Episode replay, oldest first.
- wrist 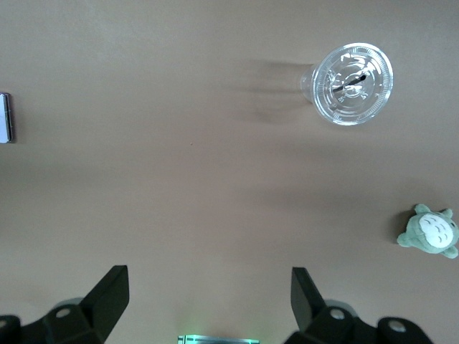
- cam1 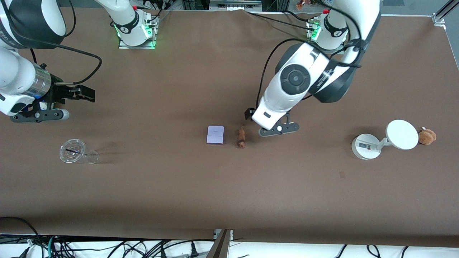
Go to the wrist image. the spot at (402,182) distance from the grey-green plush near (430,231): 0.100 m
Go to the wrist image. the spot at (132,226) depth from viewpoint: 0.557 m
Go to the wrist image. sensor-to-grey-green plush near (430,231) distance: 0.503 m
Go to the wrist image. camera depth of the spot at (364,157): 0.520 m
